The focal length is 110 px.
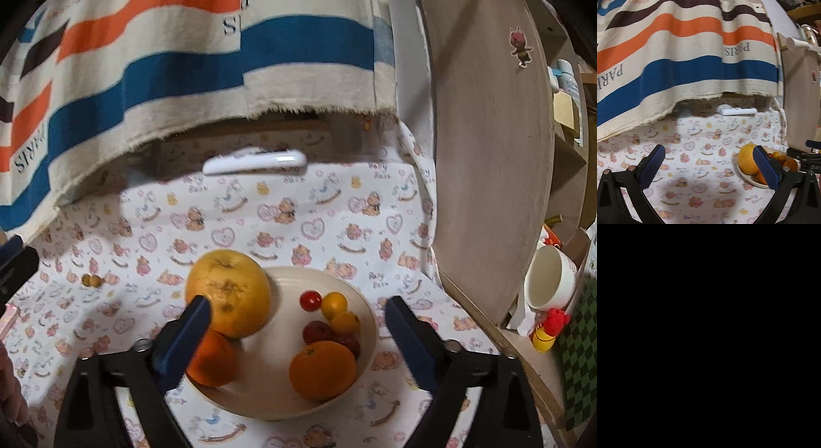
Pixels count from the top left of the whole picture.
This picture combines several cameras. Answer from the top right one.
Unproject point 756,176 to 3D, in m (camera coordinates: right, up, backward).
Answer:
(0.122, -0.166, -0.215)

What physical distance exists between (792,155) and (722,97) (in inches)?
15.00

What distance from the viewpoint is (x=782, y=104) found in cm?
44.2

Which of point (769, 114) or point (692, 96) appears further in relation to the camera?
point (769, 114)

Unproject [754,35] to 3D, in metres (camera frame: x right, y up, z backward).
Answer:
(0.156, 0.263, -0.270)

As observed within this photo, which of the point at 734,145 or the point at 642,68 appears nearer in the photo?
the point at 642,68

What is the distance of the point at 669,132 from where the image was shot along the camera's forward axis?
0.287 meters

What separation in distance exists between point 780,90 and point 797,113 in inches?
6.13

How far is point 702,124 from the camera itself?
0.317 m

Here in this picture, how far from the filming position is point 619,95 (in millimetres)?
188

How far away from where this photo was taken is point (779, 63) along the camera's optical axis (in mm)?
314

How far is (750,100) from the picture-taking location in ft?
1.643

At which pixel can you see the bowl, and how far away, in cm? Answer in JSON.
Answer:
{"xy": [744, 176], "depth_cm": 21.4}

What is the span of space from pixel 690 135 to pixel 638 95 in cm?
18.8

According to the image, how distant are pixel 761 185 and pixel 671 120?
29.5 cm

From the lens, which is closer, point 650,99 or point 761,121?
point 650,99

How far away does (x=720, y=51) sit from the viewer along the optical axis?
26.0cm

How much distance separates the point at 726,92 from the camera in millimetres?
515

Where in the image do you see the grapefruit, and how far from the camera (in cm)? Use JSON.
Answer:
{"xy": [746, 160], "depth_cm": 22.7}
